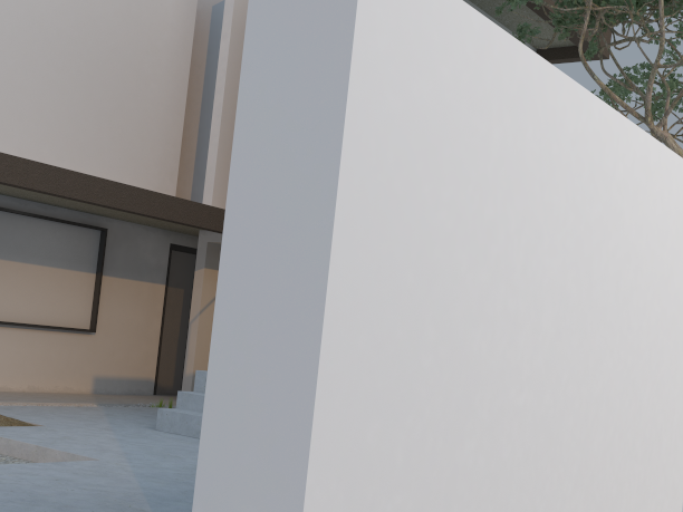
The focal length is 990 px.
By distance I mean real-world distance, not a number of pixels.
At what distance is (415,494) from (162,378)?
9.79 meters

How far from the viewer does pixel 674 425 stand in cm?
628

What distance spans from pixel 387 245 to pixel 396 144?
14.2 inches

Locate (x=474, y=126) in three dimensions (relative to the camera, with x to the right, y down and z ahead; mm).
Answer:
(534, -517, 3978)

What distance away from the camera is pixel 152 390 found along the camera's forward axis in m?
12.9

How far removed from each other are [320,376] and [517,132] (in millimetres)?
1651

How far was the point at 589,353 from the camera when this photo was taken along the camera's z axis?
5.07m

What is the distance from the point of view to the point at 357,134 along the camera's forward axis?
332 centimetres

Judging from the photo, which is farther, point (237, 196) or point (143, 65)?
point (143, 65)

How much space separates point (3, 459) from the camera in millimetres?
6433

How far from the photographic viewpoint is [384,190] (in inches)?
136

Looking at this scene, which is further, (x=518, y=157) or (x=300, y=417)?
(x=518, y=157)

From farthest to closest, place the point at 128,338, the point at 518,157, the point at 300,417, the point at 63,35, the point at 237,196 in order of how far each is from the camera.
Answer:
the point at 128,338, the point at 63,35, the point at 518,157, the point at 237,196, the point at 300,417

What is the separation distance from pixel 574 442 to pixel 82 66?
8715 mm

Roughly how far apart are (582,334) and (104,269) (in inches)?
328

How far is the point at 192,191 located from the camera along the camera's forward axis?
13.9m

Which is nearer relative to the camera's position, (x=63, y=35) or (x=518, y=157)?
(x=518, y=157)

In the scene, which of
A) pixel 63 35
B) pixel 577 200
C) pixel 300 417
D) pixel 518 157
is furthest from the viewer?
pixel 63 35

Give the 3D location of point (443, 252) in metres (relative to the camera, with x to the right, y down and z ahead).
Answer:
(0.39, -0.01, 3.81)

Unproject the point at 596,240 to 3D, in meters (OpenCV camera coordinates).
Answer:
(1.31, -0.08, 5.07)

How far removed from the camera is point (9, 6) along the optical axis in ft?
36.1

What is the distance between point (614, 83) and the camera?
33.7 feet

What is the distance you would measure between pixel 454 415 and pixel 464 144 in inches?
42.6
